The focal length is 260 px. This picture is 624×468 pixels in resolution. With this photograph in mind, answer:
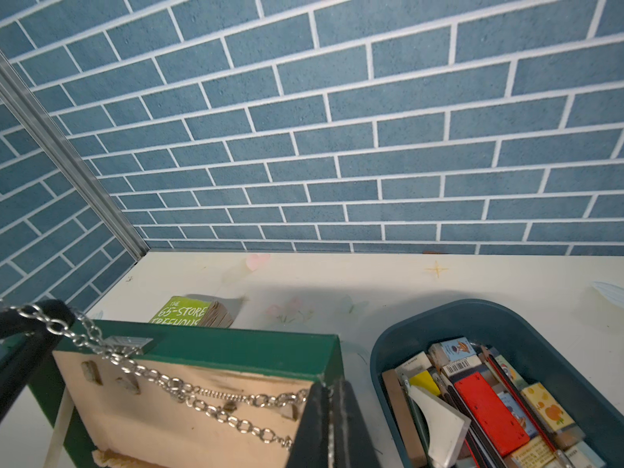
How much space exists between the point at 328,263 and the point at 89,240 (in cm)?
55.3

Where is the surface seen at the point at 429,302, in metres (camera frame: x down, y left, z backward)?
(0.093, -0.172, -0.374)

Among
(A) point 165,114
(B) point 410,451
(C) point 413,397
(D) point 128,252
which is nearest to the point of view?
(B) point 410,451

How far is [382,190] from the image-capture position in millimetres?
425

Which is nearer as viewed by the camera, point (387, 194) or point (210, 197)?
point (387, 194)

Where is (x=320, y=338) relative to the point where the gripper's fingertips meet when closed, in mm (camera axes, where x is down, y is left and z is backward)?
(-4, 0, -38)

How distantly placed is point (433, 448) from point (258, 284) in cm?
34.9

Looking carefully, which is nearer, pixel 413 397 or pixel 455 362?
pixel 413 397

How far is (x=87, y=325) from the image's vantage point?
0.486 ft

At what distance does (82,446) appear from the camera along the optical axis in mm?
214

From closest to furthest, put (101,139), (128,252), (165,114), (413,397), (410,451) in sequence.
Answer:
(410,451) → (413,397) → (165,114) → (101,139) → (128,252)

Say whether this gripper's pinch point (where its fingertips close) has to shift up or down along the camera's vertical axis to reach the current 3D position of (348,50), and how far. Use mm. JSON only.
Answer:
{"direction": "up", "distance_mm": 265}

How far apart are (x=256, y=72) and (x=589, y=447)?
516 millimetres

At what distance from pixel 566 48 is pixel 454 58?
10.8cm

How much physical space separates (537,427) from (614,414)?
0.183 ft

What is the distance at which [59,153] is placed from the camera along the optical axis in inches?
21.64

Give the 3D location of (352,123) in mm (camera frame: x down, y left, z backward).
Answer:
(-146, -59, -379)

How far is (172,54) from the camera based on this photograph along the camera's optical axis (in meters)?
0.396

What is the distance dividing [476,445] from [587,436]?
0.088 meters

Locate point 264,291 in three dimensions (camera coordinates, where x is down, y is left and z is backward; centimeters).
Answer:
(9.7, 8.4, -47.0)

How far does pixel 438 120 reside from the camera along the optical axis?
343 mm

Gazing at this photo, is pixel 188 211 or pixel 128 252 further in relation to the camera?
pixel 128 252

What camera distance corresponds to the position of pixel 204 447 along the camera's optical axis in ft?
0.604

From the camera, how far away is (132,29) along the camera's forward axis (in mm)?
392

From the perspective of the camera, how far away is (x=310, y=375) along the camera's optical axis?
116 mm

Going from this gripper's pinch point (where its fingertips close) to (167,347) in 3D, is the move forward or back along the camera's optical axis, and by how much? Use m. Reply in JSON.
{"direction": "forward", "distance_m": 0.052}

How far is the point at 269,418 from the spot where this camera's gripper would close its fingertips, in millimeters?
78
